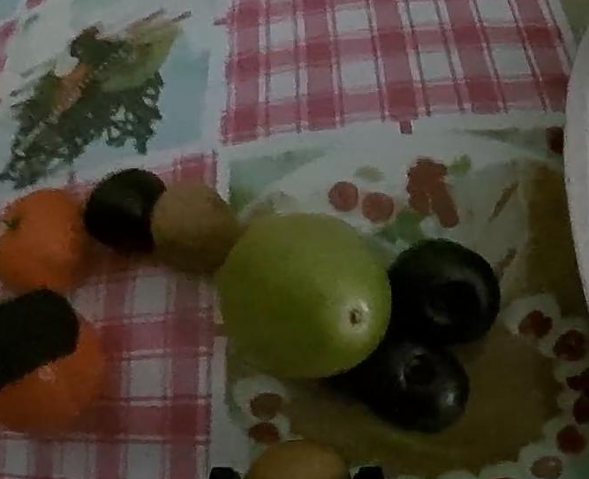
Give the depth of the surface at (x=455, y=350) relative to the camera. (in mm) Number only.
136
Estimate, in the real 3D scene, the distance from the surface at (x=562, y=18) to the surface at (x=455, y=350). (in mm) Number only.
129
Identify whichever of the surface at (x=515, y=315) and the surface at (x=562, y=18) lies farther from the camera.
surface at (x=562, y=18)
